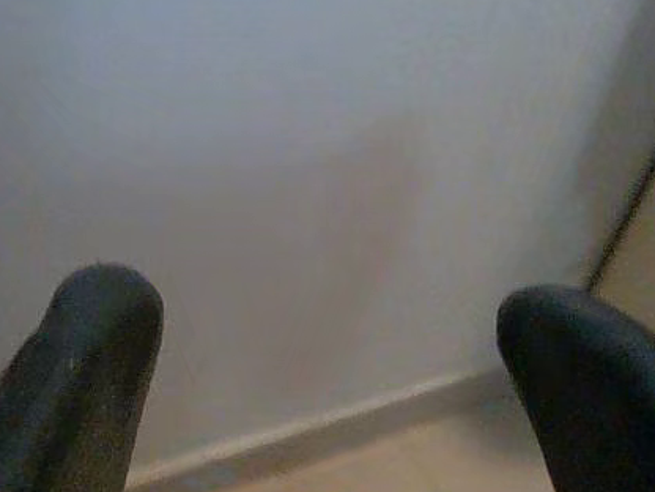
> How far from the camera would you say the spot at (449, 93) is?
about 57.2 cm
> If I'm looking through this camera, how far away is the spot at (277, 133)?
about 52.3 cm
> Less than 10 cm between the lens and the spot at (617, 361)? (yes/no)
yes
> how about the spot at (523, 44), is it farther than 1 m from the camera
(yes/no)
no
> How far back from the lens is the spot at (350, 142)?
about 56.1 cm
